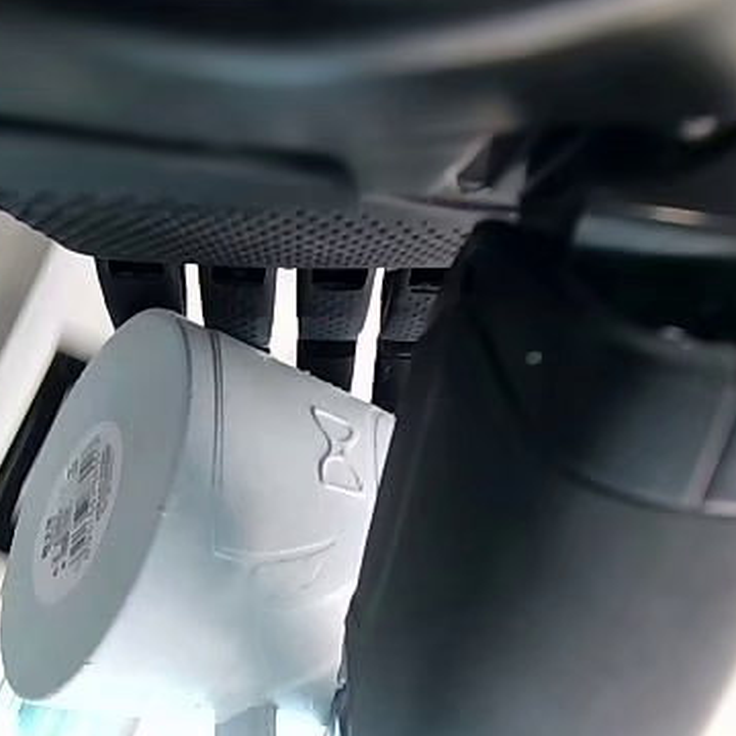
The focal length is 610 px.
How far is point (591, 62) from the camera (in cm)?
4.2
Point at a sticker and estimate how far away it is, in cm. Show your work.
Pixel: (84, 495)
Endpoints: (50, 602), (105, 425)
Apparent span = sqrt((105 - 50)^2 + (602 - 425)^2) = 185 px
True span ≈ 3.3 cm
Distance from the camera = focal length * true span / apparent span = 610 * 3.3 / 185 = 10.9 cm
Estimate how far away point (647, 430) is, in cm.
4.5
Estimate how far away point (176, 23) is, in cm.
4.2
